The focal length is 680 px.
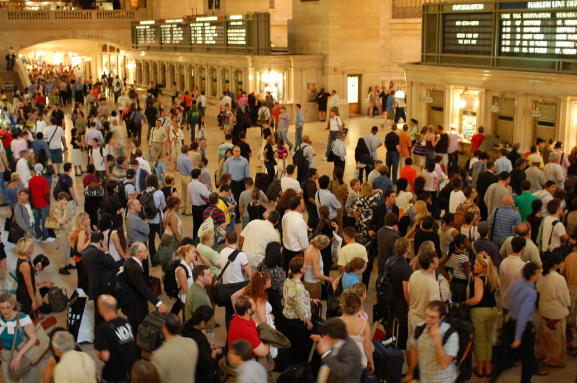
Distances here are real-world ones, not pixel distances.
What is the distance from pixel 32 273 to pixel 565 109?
10.9 metres

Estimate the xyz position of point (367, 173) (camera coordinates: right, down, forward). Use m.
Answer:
(1.80, -0.40, 15.47)

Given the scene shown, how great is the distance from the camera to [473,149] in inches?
616

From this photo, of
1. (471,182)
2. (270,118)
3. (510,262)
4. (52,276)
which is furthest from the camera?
(270,118)

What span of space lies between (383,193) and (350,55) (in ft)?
59.2

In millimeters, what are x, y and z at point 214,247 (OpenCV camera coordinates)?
(-1039, 779, 9555)

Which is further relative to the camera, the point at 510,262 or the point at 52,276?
the point at 52,276

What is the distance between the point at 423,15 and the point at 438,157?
714cm

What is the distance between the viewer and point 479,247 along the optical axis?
26.2 ft

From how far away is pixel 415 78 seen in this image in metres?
18.2

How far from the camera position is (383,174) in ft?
37.3

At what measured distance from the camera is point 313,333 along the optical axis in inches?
293

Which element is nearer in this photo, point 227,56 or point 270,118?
point 270,118

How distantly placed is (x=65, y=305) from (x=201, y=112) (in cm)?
1470

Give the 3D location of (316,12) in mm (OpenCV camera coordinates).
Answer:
(1153, -7265, 27719)

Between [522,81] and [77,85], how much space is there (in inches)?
995

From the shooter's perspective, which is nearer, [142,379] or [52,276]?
[142,379]

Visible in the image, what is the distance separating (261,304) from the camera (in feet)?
22.3

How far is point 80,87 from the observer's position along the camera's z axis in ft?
113

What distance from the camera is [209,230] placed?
8562 millimetres

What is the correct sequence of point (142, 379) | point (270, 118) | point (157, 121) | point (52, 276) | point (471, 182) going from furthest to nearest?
point (270, 118) > point (157, 121) > point (471, 182) > point (52, 276) > point (142, 379)

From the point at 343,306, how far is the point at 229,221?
168 inches

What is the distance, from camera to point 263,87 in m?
27.7
